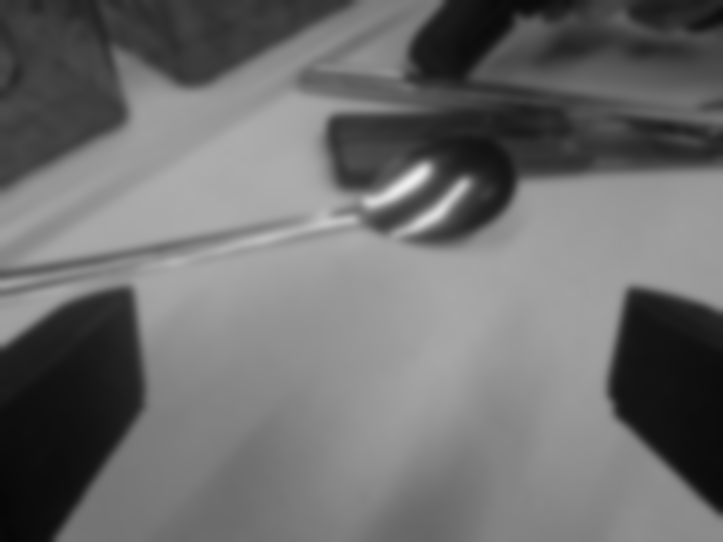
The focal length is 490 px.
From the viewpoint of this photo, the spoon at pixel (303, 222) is 17 cm away.
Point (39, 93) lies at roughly 15 cm from the camera.
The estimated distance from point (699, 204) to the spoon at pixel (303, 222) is 15 cm.
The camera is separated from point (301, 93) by 21 cm.
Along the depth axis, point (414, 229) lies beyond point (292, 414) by 4 cm.
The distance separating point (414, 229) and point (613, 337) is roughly 7 cm.
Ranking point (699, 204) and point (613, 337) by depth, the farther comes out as point (699, 204).
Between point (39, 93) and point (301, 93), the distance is 10 cm.
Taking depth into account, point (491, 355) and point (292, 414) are 6 cm apart.
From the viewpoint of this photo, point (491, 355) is 14 cm away.
